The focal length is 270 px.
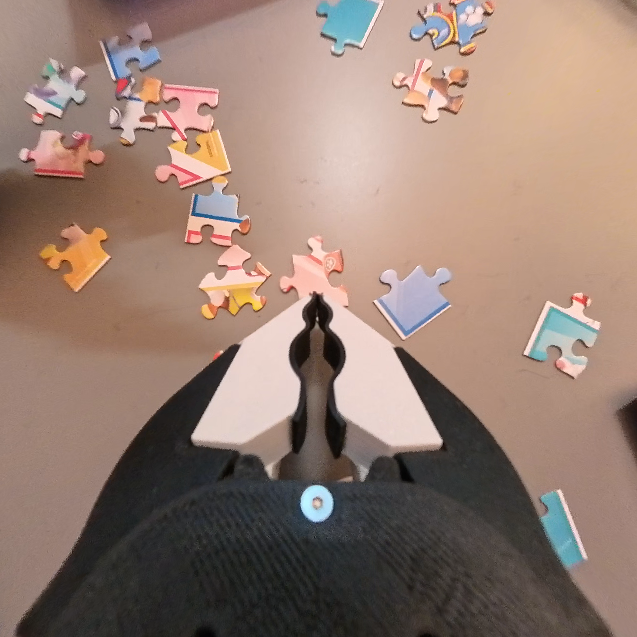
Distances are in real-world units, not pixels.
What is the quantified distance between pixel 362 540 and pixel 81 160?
27.8cm

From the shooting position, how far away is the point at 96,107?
199 mm

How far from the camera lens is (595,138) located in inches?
6.98

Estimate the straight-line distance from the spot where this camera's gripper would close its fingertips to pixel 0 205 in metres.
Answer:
0.244

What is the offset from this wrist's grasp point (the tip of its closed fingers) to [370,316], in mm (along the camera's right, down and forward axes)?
(34, 13, 22)

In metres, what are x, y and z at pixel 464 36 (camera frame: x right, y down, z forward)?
(0.103, -0.199, 0.188)

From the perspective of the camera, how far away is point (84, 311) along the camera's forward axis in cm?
18.4

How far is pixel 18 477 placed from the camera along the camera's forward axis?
17.4 cm

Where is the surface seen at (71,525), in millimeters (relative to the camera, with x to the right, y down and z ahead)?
(-156, 131, 169)

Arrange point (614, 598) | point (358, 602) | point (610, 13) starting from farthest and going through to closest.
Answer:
point (610, 13)
point (614, 598)
point (358, 602)

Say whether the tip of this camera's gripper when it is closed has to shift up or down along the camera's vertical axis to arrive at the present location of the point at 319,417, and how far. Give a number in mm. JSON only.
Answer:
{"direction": "down", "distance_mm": 77}

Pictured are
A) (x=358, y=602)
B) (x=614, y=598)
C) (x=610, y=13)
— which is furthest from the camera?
(x=610, y=13)

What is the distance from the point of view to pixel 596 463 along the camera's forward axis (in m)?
0.157

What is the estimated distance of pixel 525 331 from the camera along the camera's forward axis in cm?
16.8

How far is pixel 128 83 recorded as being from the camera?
19.8cm

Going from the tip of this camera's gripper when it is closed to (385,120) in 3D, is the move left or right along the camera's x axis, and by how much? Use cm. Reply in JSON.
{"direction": "right", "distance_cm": 4.7}

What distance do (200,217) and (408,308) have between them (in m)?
0.154

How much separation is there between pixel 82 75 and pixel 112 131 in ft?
0.174

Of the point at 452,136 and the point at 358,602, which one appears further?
the point at 452,136

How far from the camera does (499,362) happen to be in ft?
0.547

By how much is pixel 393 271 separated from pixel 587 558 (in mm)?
198

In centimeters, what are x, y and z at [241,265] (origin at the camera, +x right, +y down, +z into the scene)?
(-5.2, -3.6, 18.1)

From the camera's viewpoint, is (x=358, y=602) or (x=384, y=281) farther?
(x=384, y=281)

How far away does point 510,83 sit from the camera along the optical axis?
0.184 meters

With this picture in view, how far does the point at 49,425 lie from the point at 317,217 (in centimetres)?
22.5

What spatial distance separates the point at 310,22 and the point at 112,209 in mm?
199

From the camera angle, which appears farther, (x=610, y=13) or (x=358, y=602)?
(x=610, y=13)
